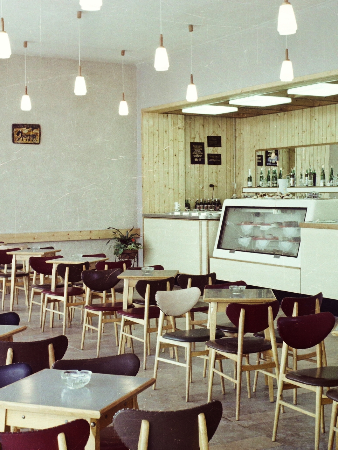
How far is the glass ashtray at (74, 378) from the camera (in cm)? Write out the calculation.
Endpoints: (60, 376), (91, 376)
Real span ~ 13.2 cm
Apparent span = 91 - 60 = 31 px
Focal length ~ 610 px
Distance = focal length * real span / apparent span = 610 * 13.2 / 31 = 259.7 cm
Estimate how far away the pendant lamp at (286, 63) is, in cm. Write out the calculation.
Endpoints: (286, 48), (286, 81)
Real span ~ 31.4 cm
Apparent span = 81 - 48 = 33 px
Distance = focal length * real span / apparent span = 610 * 31.4 / 33 = 580.4 cm
